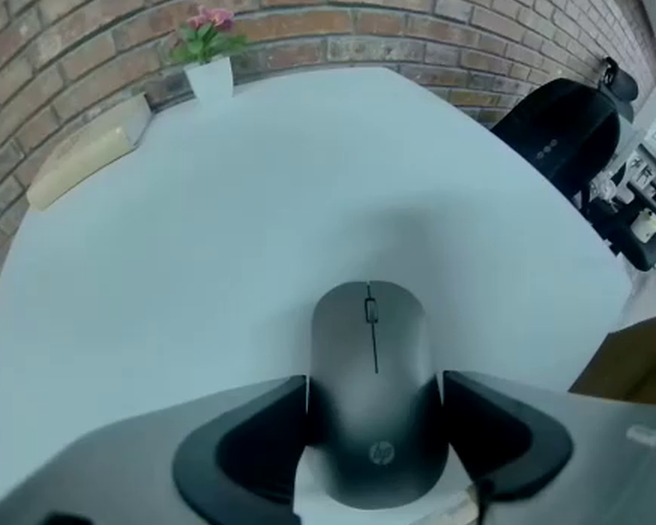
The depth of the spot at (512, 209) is 17.4 cm.
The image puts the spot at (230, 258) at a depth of 16.8 cm.
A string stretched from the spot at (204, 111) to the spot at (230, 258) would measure 31.3 cm.
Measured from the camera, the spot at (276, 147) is 23.8 cm away.
